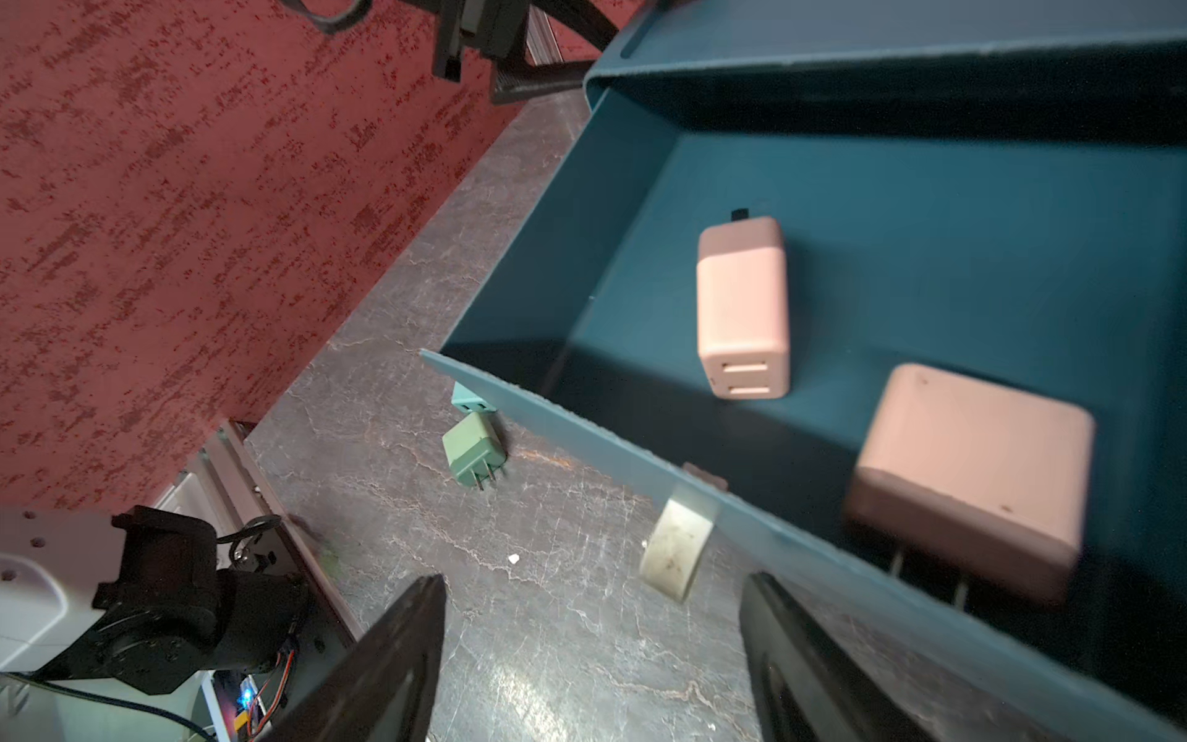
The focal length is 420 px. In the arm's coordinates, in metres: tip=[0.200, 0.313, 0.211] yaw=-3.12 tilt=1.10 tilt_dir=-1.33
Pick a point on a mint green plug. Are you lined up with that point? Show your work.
Mint green plug: pixel (472, 449)
Where the gripper would land if lowered vertically: (714, 642)
Offset right in the picture: about -0.172 m
Offset up in the picture: about 0.127 m
Picture right, in the arm's axes = (cos(yaw), sin(yaw)) = (cos(-3.12), sin(-3.12)) = (-1.000, -0.022)
Picture up, in the arm's axes = (-sin(yaw), cos(yaw)) = (0.022, -1.000)
Move = offset right * picture right + offset up * picture up = -0.172 * (-1.000, -0.022) + 0.127 * (0.022, -1.000) = (0.175, -0.123) m
Target = tip + move = (0.200, 0.313) + (0.175, -0.123) = (0.375, 0.190) m
Distance to move = sqrt(0.175^2 + (-0.123)^2) = 0.214 m
Lined up (within 0.02 m)? 0.214 >= 0.02, so no
